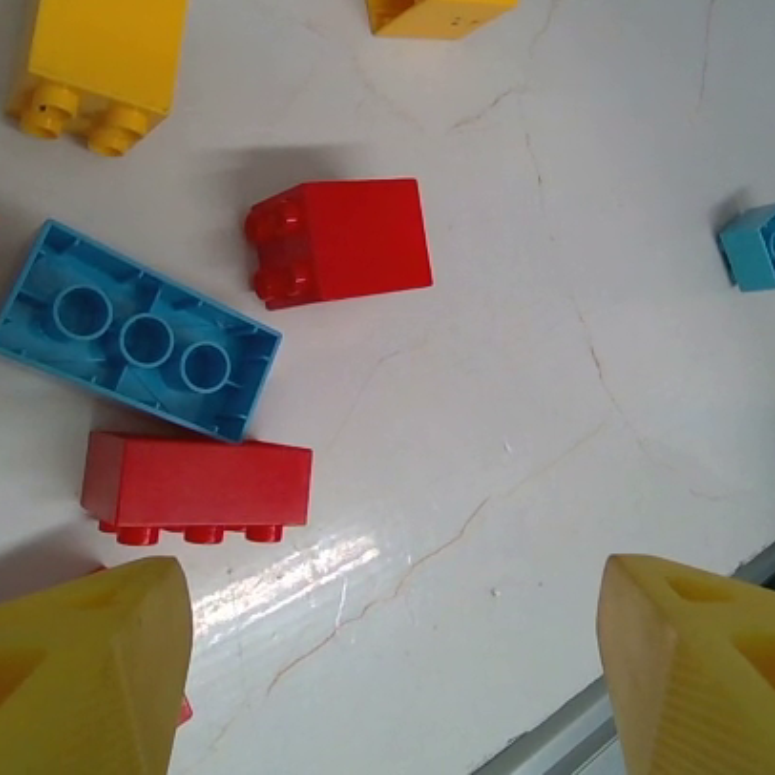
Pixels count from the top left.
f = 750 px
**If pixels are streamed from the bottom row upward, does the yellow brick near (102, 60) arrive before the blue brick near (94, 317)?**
No.

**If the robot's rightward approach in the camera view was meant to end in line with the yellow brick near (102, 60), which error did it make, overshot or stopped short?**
Overshot.

